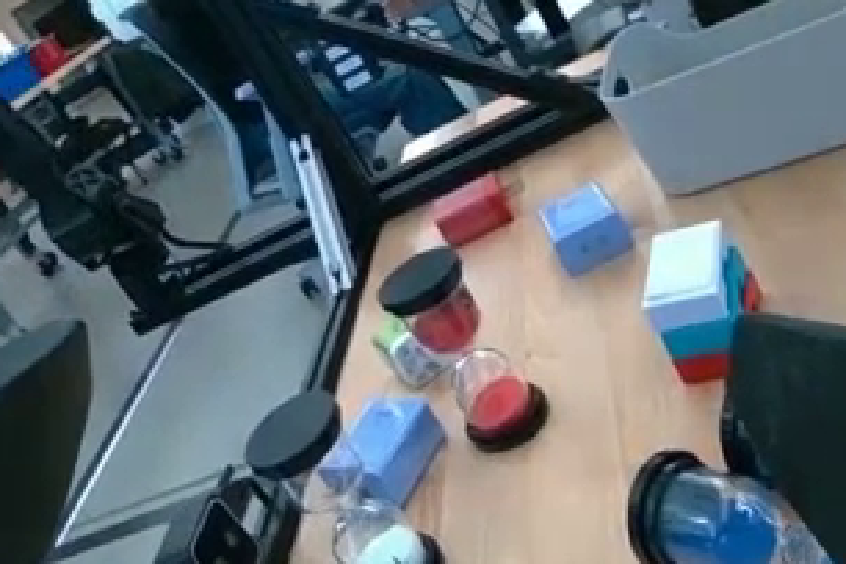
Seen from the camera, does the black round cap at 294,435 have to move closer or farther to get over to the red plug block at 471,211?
farther
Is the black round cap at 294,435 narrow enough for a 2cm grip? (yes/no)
no
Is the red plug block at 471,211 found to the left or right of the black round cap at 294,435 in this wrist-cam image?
right
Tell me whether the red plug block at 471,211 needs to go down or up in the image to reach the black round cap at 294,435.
down
